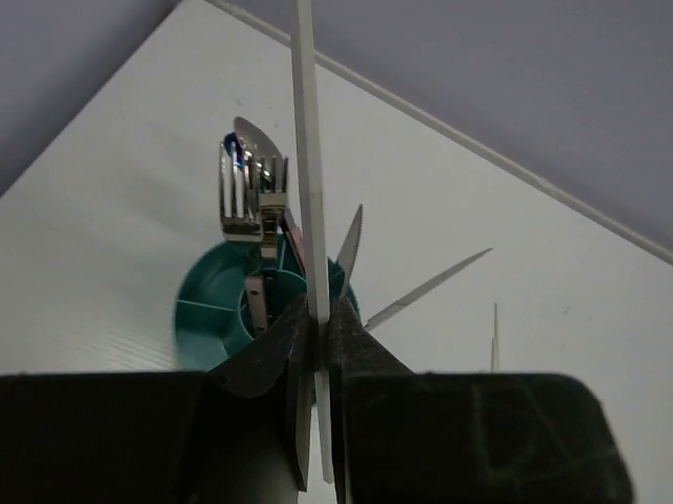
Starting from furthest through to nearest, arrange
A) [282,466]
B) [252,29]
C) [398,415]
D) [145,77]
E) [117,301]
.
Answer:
[252,29] > [145,77] > [117,301] > [282,466] > [398,415]

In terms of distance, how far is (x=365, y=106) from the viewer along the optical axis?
1.906 ft

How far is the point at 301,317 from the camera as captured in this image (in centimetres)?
11.6

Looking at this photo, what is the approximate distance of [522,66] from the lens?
543mm

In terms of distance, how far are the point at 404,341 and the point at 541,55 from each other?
40.6 centimetres

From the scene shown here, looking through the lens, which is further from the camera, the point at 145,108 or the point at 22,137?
the point at 145,108

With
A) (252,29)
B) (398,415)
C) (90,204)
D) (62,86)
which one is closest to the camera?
(398,415)

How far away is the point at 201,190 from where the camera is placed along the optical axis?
17.26 inches

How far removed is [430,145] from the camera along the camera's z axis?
597mm

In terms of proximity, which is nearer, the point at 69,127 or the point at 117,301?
the point at 117,301

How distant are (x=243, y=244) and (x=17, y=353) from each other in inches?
8.91

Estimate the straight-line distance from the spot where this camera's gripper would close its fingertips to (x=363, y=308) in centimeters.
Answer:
30.5

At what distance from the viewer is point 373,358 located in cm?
8.6

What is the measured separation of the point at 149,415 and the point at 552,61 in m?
0.630

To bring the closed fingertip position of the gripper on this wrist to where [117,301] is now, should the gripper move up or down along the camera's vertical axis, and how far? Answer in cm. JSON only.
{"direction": "down", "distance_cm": 2.3}

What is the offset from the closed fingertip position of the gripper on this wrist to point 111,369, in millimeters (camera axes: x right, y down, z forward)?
(-186, 77, 194)

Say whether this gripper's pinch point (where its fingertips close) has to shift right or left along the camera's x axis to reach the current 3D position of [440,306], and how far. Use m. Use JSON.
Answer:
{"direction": "right", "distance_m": 0.125}

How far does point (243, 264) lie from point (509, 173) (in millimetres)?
472

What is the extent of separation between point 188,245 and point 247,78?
0.248 metres

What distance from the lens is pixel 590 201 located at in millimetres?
695

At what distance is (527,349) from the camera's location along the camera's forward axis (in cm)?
51.1

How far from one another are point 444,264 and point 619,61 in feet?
1.077

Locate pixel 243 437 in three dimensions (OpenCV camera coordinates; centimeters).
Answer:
(-1.2, 2.2, 5.1)

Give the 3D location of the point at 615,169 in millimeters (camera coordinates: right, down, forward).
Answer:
(427, -137, 630)

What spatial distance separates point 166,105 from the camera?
1.527 ft

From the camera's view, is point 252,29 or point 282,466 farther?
point 252,29

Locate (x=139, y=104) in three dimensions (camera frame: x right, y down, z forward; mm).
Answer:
(-223, -171, 454)
